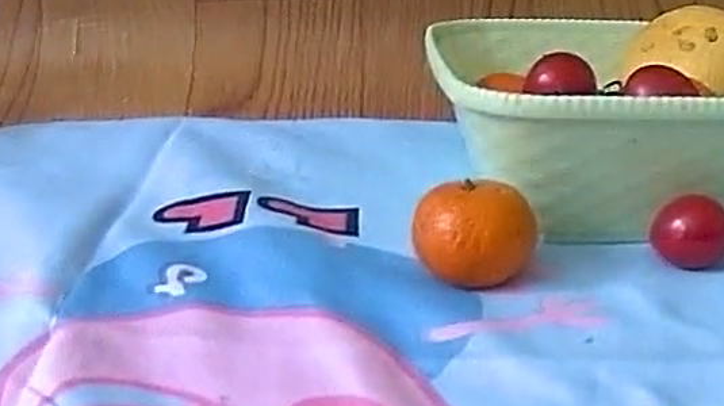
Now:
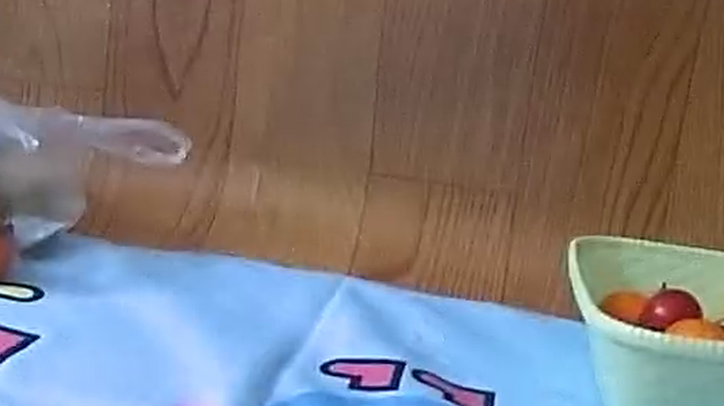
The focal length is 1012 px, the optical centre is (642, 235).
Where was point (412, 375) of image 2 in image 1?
[258, 204]
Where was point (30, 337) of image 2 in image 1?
out of view
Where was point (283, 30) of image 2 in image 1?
out of view
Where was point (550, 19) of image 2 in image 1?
out of view
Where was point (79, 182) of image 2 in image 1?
out of view
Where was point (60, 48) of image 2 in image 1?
out of view
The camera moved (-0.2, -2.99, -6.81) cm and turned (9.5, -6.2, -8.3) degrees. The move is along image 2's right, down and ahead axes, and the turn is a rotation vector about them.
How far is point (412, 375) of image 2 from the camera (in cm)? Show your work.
Match in image 1: (258, 204)
Lens distortion: too large to triangulate
Depth: about 42.0 cm
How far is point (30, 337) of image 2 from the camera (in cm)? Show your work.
Match in image 1: out of view, so can't triangulate
Depth: about 37.5 cm
